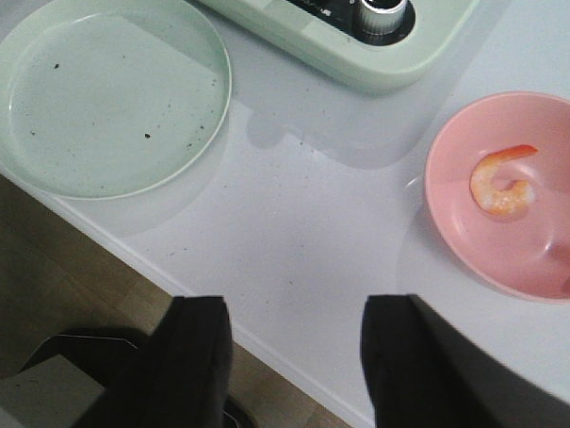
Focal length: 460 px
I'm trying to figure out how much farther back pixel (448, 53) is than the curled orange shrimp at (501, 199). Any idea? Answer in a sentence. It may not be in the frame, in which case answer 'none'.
Compared with the curled orange shrimp at (501, 199), pixel (448, 53) is farther from the lens by 2.0 in.
